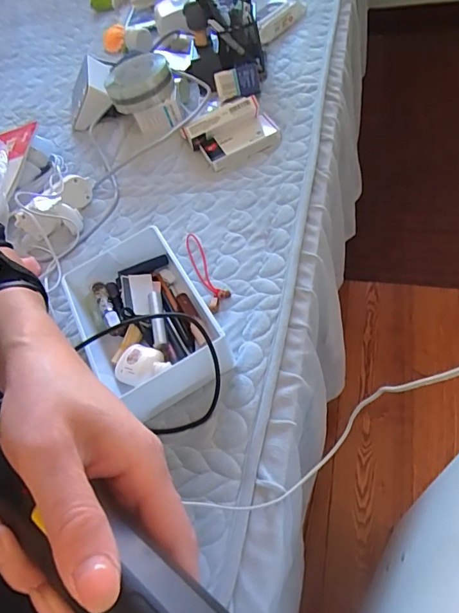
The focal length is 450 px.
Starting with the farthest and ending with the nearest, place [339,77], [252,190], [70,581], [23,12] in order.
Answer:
1. [23,12]
2. [339,77]
3. [252,190]
4. [70,581]

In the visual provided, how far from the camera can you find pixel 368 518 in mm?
818

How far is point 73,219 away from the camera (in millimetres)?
713

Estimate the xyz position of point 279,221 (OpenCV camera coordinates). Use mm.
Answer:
(70, -120, 632)

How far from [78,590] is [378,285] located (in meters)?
1.03

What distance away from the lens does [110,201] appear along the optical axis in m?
0.77

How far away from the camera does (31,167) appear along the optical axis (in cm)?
81.0

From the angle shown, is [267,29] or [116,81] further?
[267,29]

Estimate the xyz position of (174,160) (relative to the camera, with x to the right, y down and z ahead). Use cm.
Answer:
(-9.5, -25.4, 78.0)

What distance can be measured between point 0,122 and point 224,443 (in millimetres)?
897

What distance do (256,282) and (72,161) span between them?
0.50 metres

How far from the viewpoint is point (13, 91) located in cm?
105.4

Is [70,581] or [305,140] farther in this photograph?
[305,140]

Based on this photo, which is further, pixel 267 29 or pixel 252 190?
pixel 267 29

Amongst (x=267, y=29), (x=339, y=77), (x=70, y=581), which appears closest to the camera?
(x=70, y=581)

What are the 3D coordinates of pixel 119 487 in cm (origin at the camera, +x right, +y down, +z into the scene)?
(-4.6, 7.5, 18.8)

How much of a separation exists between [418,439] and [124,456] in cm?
81.7

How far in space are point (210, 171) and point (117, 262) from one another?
240 millimetres

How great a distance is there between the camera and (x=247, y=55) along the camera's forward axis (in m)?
0.84

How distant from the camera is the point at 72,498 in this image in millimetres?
164

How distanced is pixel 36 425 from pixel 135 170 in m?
0.68

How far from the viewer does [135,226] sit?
725 mm

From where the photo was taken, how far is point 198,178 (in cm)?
74.3
